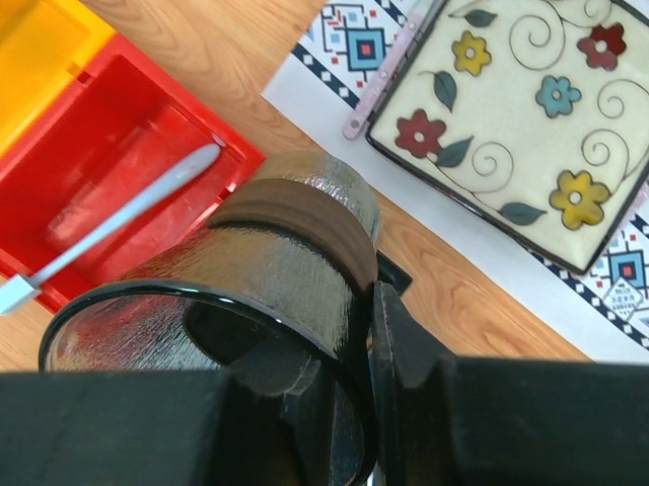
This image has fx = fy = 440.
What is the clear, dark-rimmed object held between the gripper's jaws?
A tinted drinking glass or cup
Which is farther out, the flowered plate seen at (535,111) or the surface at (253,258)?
flowered plate seen at (535,111)
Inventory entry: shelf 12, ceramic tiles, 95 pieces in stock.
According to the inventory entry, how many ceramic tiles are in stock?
95 pieces
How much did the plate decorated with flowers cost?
The photo can't show what it cost.
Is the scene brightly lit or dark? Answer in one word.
Bright
